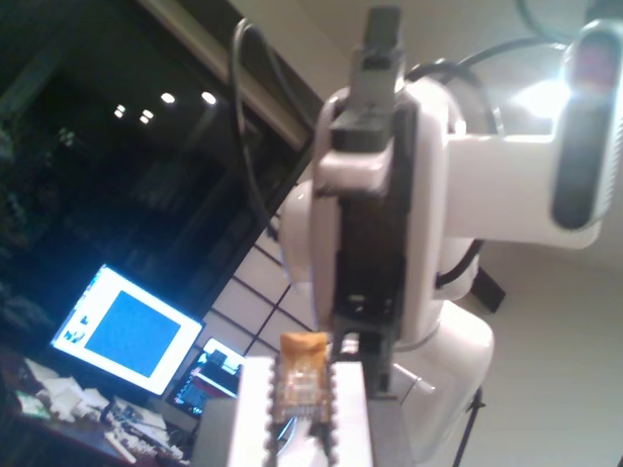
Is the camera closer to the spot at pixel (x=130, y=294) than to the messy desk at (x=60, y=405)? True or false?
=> false
